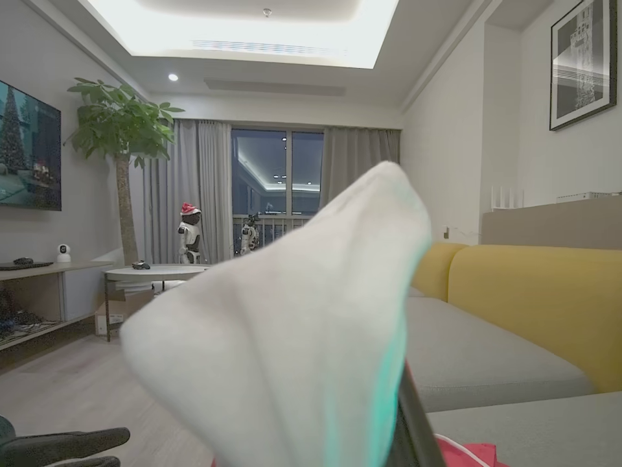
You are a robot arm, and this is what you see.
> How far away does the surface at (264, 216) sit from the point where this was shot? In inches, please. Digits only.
166.5
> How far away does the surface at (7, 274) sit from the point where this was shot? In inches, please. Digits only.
70.8
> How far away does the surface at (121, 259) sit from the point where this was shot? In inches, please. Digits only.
121.3
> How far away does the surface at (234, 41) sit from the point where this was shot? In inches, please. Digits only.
129.7
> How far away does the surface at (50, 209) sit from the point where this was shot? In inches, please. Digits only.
95.8
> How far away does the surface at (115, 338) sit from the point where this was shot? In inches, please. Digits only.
90.5
